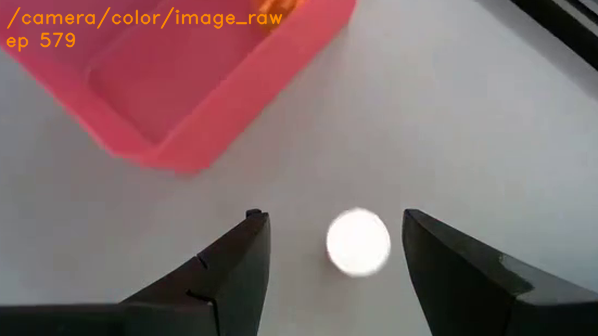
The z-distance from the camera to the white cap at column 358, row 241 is 0.14 metres.
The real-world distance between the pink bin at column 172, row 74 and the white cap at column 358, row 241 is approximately 0.17 metres.
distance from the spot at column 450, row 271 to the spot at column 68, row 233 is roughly 0.22 metres
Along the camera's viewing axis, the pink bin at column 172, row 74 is 0.23 metres out.
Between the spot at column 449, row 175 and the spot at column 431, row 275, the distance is 0.13 metres.
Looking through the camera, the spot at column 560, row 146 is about 0.20 metres away.
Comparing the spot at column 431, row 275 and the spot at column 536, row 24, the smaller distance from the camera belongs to the spot at column 431, row 275.
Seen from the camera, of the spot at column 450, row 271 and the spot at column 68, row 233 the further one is the spot at column 68, row 233.
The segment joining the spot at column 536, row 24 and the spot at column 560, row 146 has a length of 0.09 metres.
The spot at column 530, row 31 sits 0.23 metres from the camera.
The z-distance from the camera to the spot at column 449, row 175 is 0.20 metres.
